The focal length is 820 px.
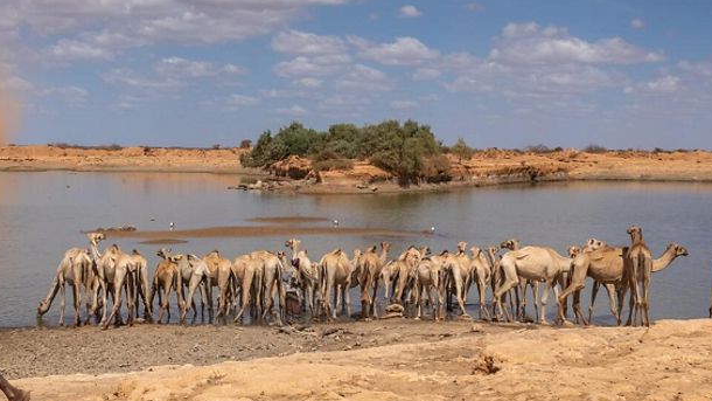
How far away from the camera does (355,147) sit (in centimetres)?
7406

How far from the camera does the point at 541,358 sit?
10596 mm

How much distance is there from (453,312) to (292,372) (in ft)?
35.1

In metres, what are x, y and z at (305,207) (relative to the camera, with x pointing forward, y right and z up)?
(48.02, -2.98, -0.41)

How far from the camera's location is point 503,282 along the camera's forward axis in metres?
18.1

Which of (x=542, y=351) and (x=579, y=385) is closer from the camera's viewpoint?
(x=579, y=385)

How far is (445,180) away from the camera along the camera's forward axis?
2693 inches

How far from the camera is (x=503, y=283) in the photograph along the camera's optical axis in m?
18.1

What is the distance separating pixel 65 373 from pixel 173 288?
25.5 ft

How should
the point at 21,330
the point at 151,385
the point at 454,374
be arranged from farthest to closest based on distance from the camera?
1. the point at 21,330
2. the point at 454,374
3. the point at 151,385

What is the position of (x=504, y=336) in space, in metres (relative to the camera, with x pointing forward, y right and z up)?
(13.93, 2.42, -2.22)

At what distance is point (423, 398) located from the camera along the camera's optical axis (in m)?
8.39

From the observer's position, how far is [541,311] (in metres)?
18.3

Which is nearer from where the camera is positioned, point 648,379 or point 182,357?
point 648,379

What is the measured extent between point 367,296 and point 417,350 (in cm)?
636

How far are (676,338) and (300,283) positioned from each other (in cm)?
886

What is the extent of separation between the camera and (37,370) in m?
12.6

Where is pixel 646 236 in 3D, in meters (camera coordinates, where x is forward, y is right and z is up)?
(33.63, 11.31, -1.40)

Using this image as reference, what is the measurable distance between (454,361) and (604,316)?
9105mm

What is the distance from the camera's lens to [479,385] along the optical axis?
29.9 feet

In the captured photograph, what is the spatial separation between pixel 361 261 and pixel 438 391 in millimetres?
9693

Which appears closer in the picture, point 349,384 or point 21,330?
point 349,384

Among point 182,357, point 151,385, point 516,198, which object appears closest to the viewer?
point 151,385
